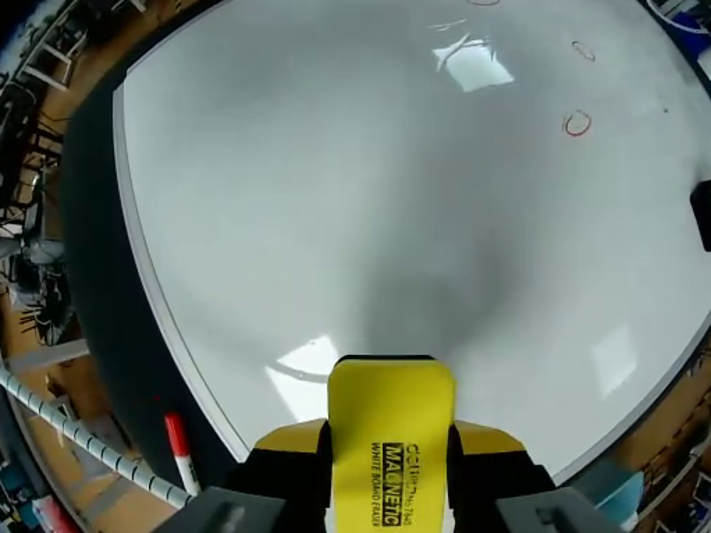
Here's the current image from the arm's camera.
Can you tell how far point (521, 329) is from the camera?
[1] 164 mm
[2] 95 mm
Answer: [1] 164 mm
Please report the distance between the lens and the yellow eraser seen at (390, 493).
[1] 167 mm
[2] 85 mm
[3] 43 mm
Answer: [2] 85 mm
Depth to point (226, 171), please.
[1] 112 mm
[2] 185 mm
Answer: [2] 185 mm
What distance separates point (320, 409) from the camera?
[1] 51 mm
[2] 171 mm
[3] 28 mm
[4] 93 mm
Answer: [2] 171 mm
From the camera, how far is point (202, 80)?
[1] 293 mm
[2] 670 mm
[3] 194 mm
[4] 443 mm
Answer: [3] 194 mm
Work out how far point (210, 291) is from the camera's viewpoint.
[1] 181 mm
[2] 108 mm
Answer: [1] 181 mm
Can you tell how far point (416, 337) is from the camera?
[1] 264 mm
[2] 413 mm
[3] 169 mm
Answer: [3] 169 mm
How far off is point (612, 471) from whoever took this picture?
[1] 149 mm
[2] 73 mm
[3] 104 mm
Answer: [1] 149 mm
